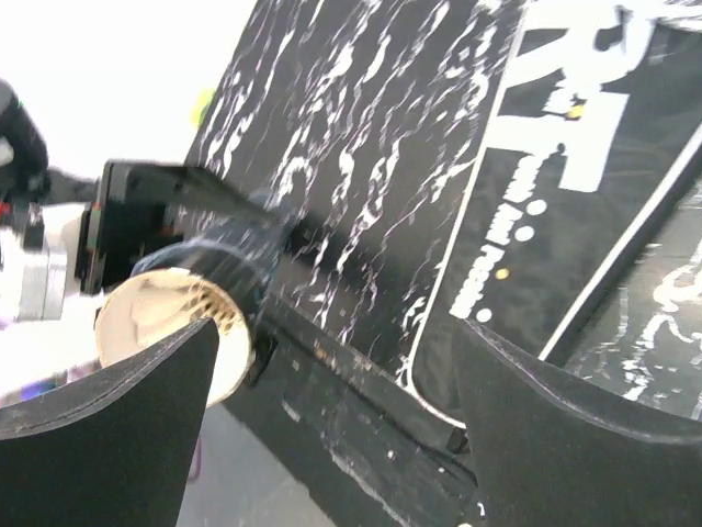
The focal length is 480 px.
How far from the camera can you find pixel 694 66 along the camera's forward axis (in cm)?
36.0

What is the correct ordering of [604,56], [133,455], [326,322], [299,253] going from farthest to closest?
[299,253] > [326,322] > [604,56] > [133,455]

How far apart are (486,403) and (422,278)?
0.353m

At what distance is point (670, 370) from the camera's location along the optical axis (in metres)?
0.340

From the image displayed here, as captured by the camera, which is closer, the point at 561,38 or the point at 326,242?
the point at 561,38

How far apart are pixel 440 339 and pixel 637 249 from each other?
170 mm

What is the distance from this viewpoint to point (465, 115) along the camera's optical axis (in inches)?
18.80

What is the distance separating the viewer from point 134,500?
3.55 inches

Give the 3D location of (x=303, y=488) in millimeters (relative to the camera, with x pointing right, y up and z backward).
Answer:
(-51, -238, -498)

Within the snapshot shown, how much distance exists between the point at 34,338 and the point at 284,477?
0.300m

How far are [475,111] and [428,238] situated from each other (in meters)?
0.134

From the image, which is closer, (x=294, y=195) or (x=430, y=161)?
(x=430, y=161)

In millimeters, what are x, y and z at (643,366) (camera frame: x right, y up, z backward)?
(214, -75, -350)

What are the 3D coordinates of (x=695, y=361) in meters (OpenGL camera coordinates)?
(0.240, -0.068, -0.332)

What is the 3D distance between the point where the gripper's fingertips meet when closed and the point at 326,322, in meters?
0.382

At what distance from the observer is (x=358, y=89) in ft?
1.866

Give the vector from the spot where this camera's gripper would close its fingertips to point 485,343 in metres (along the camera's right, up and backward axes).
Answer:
(0.040, 0.001, 0.028)

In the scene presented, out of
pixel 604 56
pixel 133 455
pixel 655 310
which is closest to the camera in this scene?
pixel 133 455

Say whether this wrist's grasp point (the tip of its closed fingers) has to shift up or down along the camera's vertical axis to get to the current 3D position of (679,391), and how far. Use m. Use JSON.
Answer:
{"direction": "down", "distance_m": 0.068}

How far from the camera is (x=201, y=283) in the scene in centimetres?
20.0

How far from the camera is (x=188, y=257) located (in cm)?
22.2

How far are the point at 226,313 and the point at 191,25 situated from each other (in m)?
0.682

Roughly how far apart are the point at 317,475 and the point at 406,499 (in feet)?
0.337

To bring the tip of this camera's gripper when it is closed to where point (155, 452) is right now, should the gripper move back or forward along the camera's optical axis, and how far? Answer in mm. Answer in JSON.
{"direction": "back", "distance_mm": 48}

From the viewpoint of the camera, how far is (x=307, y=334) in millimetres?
544

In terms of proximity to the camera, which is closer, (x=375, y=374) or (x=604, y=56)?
(x=604, y=56)

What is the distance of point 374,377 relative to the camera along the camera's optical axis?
496mm
